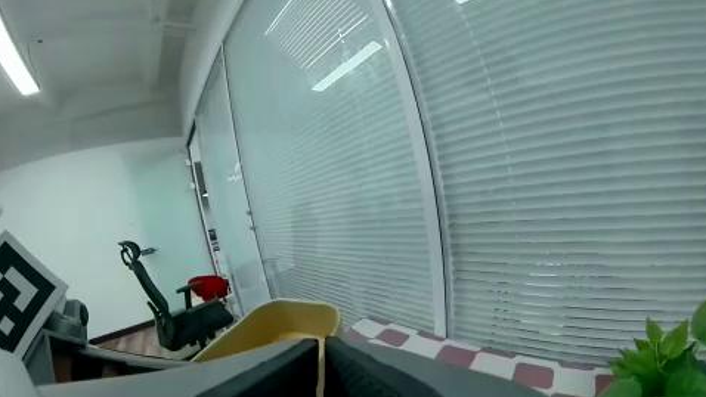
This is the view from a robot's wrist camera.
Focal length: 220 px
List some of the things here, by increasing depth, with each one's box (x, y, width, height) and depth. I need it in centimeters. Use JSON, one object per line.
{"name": "black office chair", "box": [120, 241, 115, 110], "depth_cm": 136.9}
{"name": "red chair", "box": [189, 275, 41, 26], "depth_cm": 191.7}

